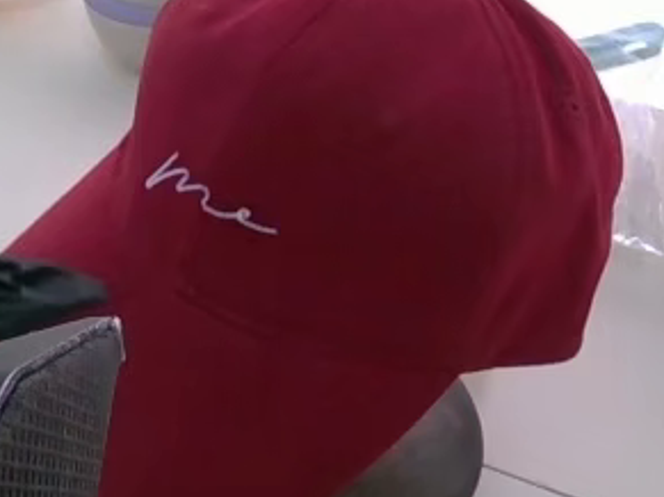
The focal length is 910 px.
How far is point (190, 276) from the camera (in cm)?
25.3
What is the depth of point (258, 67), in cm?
24.4
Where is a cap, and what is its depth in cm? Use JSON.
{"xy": [350, 206], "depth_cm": 24.6}
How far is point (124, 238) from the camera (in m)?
0.260
